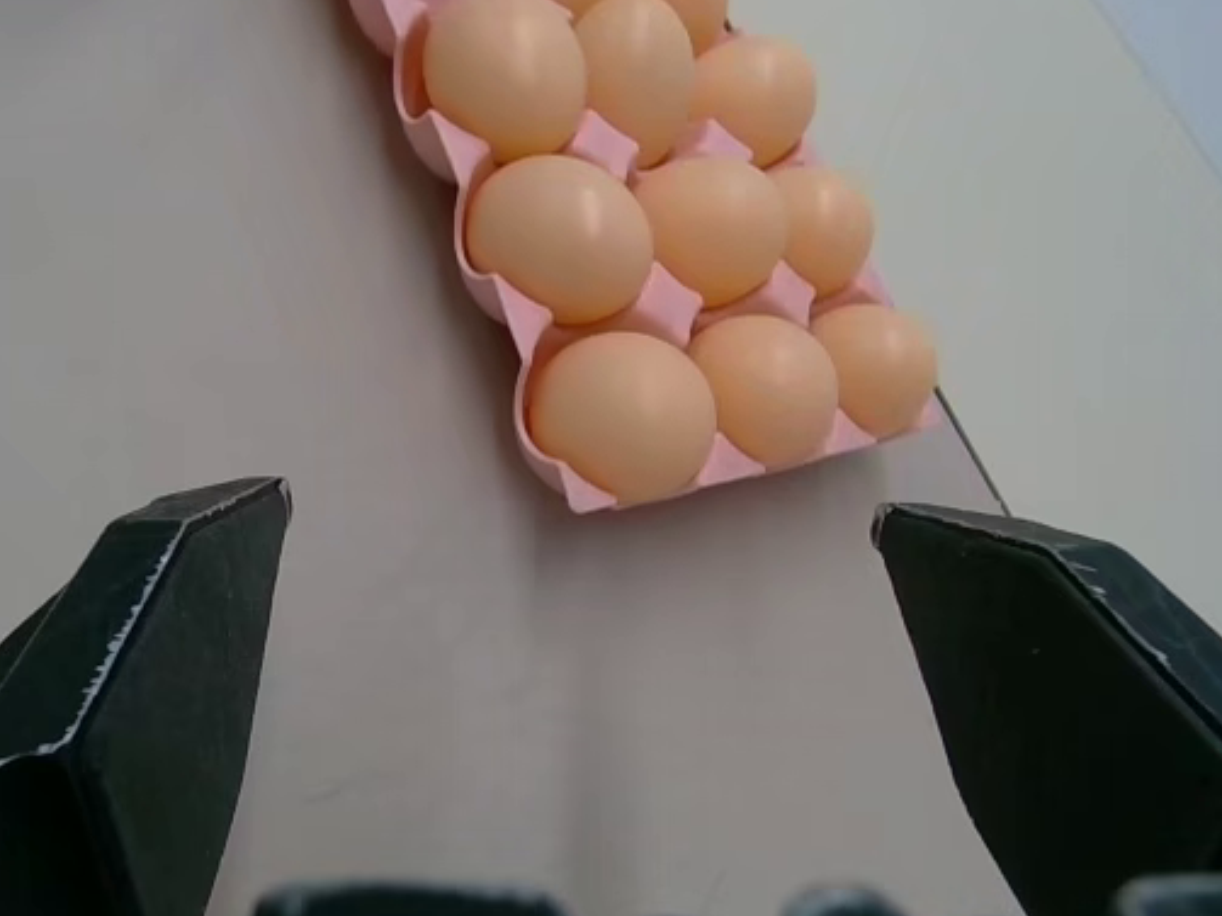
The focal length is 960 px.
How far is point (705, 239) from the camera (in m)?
0.24
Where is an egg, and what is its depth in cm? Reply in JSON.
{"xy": [623, 411], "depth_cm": 20.5}
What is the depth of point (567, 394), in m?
0.21
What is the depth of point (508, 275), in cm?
21.5
